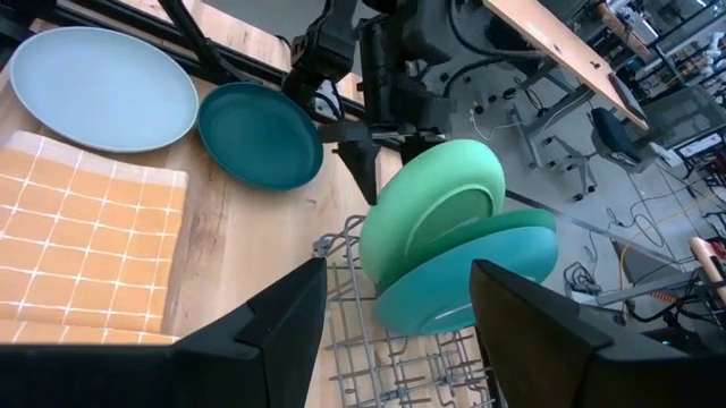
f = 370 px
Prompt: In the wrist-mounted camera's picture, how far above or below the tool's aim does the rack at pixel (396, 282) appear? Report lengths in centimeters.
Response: down by 17.1 centimeters

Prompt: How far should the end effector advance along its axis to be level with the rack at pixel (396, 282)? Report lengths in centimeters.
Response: 26.3 centimeters

